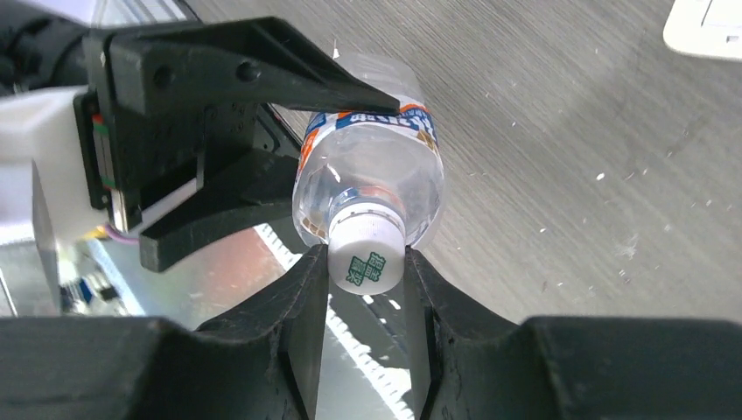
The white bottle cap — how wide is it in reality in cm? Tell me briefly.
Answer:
About 2.7 cm.
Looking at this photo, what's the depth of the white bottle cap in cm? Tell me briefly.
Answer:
That's 13.4 cm.
